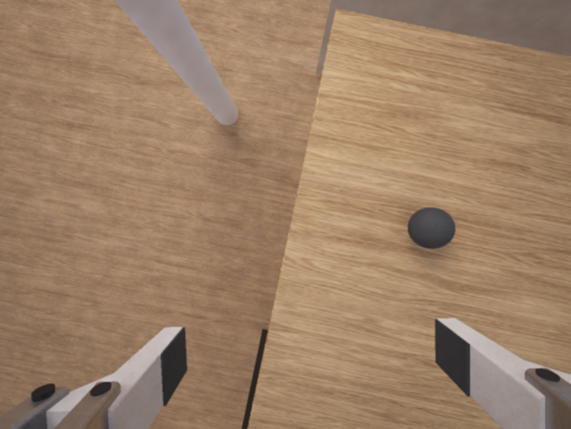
**Per the end effector's camera, does it need to go up or down to point at the ball?**
up

**In the picture from the camera on the wrist, what's the up/down difference between the spot at pixel (536, 202) and the gripper's direction line? No need to be exact.**
61 millimeters up

**Does the ball lie on the left-hand or right-hand side of the gripper?**
right

**How much reach is still needed along the approach axis to get level with the spot at pixel (536, 202)? No need to be exact.**
267 millimeters

**Is the spot at pixel (333, 322) sitting left or right of the fingertips?**
right

**Checking alignment with the spot at pixel (506, 259): does the arm go left or right?**
right

**Camera view: the spot at pixel (536, 202) left or right of the gripper?**
right

